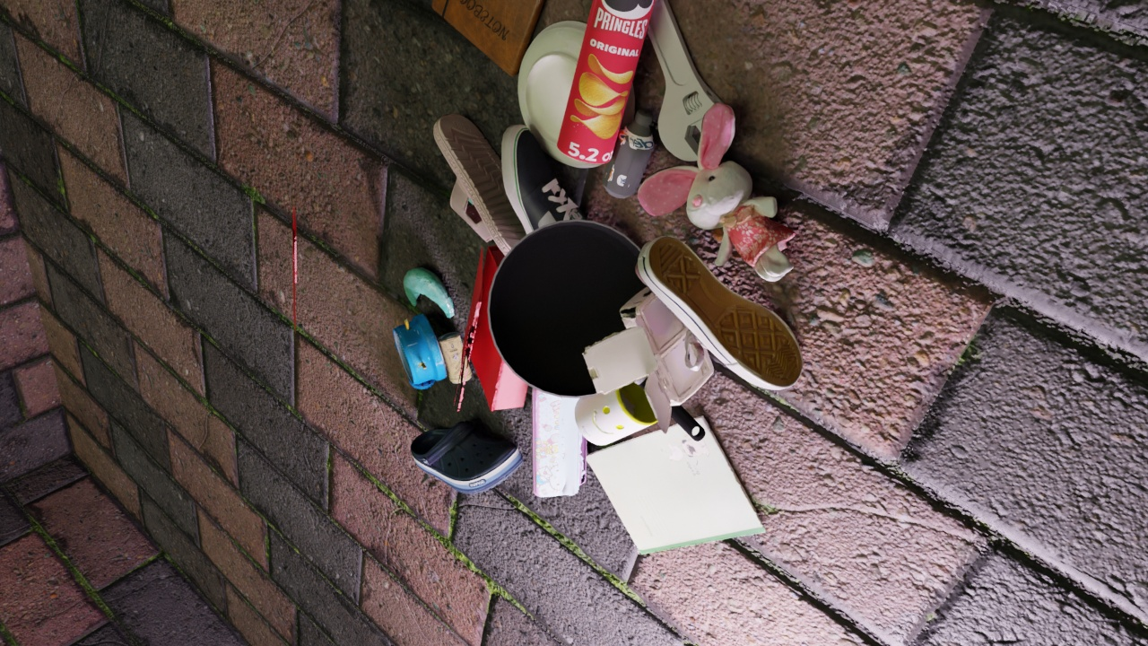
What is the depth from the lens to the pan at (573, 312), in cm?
106.5
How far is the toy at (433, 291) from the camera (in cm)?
136.7
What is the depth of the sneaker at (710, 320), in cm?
97.5
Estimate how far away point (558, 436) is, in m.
1.212
